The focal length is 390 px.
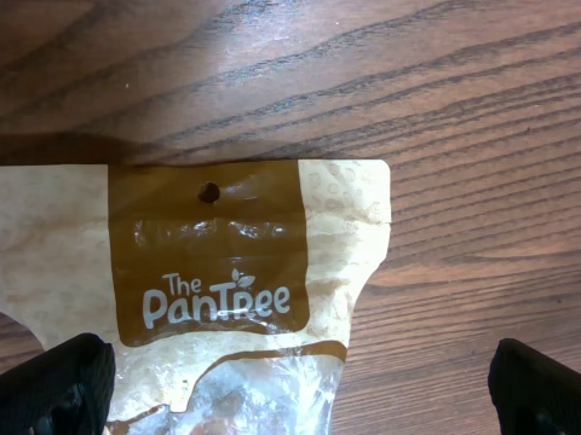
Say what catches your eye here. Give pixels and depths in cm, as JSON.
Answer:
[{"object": "bag", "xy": [210, 272], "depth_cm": 13.9}]

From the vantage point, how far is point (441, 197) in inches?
7.26

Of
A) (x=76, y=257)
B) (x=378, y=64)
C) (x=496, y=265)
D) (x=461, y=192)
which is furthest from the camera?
(x=496, y=265)

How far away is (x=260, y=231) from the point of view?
14.5cm

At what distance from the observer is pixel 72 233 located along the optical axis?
0.13 m

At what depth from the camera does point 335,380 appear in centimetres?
17.5

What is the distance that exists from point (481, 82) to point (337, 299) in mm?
110

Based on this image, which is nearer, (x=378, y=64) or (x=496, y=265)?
(x=378, y=64)

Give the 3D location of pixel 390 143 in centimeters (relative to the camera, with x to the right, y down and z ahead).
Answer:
(4.3, -3.2, 16.7)

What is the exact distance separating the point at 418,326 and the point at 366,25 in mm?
156

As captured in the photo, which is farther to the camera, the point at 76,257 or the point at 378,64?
the point at 378,64

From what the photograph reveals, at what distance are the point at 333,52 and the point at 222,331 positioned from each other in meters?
0.11

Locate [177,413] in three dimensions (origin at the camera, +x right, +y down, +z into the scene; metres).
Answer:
(-0.049, 0.086, 0.170)

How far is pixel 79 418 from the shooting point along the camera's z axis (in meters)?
0.09

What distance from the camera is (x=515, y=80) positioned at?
0.17 m

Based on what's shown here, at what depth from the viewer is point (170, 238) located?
0.14 meters

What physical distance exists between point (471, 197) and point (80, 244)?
0.552 ft

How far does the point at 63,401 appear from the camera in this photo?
0.08m
